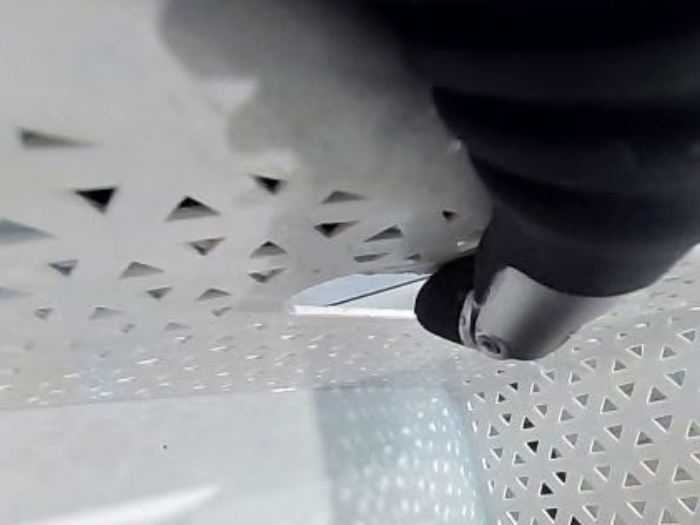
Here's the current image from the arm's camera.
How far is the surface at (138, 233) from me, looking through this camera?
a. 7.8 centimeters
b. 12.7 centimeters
a
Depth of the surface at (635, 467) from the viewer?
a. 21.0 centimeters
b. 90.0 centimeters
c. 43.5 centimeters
a
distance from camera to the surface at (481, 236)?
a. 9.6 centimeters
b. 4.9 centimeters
a
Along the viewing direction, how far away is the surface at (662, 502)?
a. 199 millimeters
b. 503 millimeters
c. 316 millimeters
a
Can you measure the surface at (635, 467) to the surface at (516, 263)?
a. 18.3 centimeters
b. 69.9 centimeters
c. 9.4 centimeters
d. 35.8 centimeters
a
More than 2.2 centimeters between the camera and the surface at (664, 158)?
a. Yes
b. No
a
